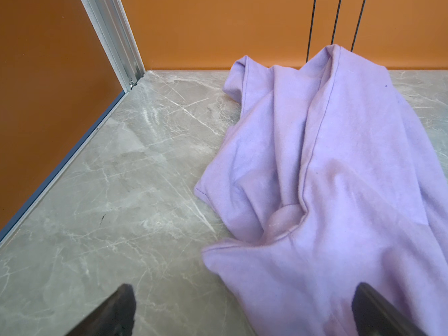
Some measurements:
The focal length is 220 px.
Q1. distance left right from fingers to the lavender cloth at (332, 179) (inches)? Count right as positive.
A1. 2.6

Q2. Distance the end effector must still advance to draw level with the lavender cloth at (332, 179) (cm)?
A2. 8.3

